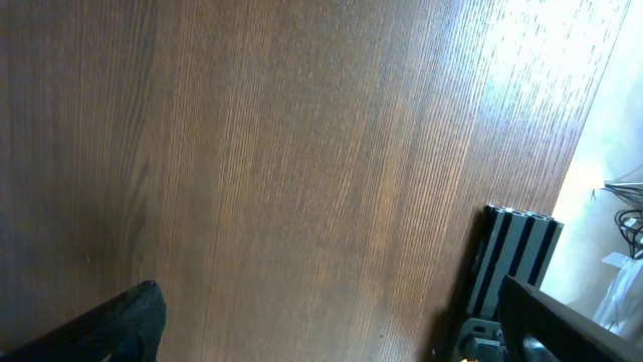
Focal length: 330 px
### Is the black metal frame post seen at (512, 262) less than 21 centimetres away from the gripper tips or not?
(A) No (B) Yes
A

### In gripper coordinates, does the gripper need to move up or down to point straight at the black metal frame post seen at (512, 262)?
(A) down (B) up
A

